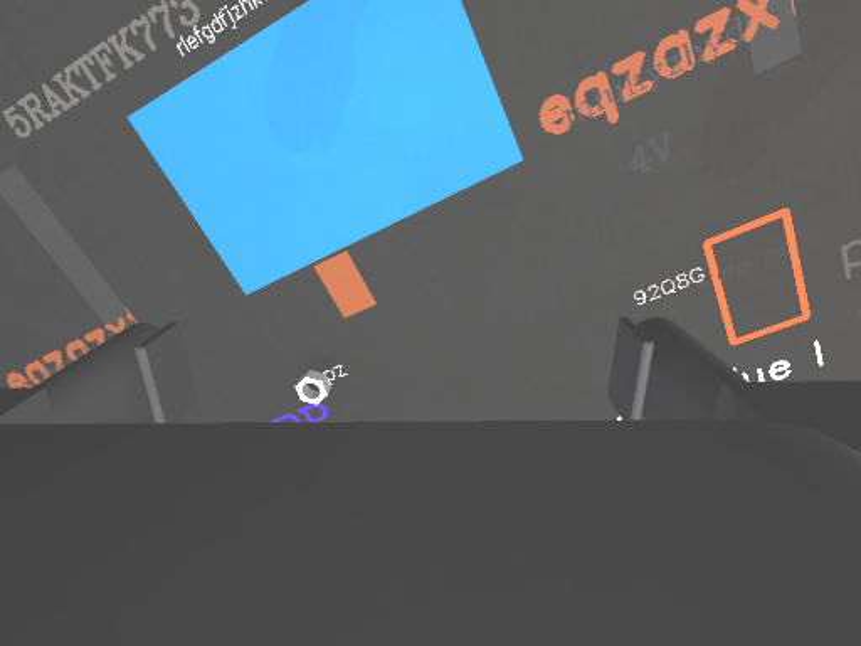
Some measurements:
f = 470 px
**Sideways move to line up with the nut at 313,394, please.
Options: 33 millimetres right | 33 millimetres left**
33 millimetres left

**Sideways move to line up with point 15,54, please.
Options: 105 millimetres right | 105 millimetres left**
105 millimetres left

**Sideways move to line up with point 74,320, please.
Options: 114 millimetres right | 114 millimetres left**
114 millimetres left

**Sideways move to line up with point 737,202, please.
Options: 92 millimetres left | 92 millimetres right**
92 millimetres right

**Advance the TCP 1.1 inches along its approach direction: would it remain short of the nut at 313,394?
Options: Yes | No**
Yes

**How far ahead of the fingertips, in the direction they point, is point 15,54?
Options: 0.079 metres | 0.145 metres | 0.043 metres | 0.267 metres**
0.043 metres

